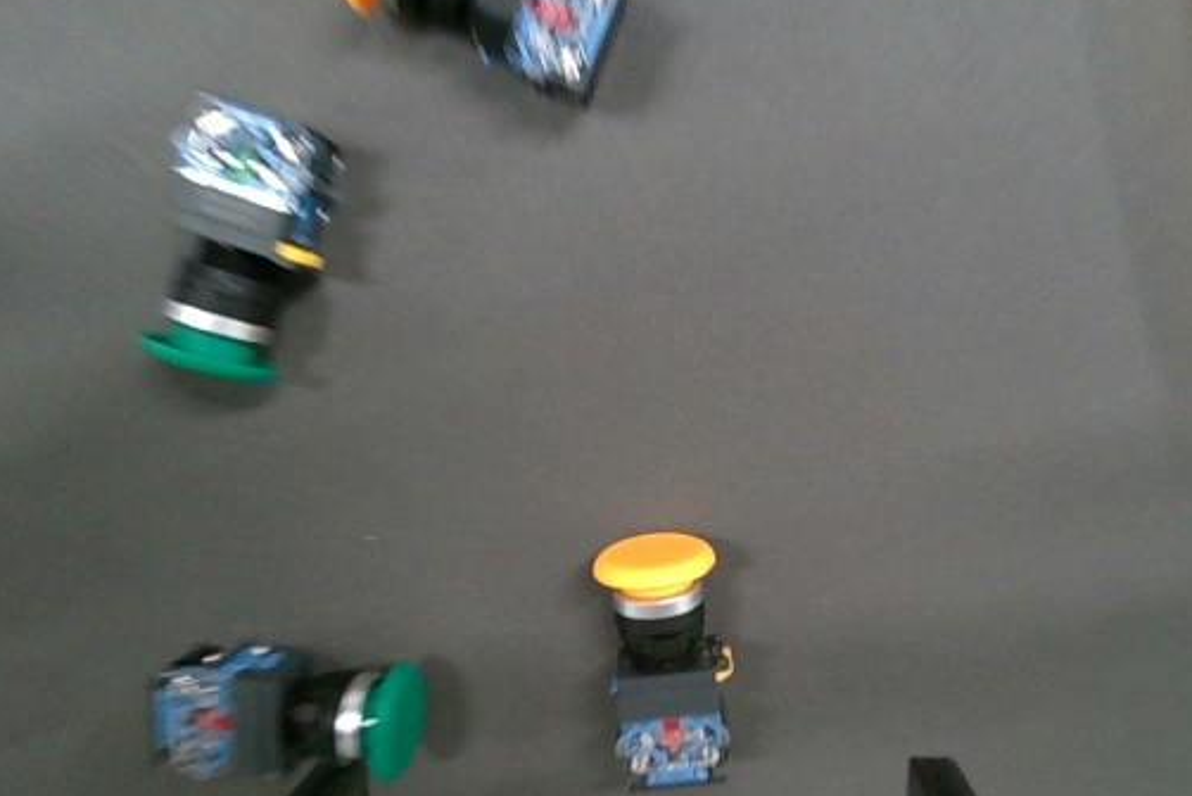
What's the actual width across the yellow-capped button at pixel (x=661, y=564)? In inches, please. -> About 1.5in.
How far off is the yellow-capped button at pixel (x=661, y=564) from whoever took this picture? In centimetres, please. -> About 29.1cm.
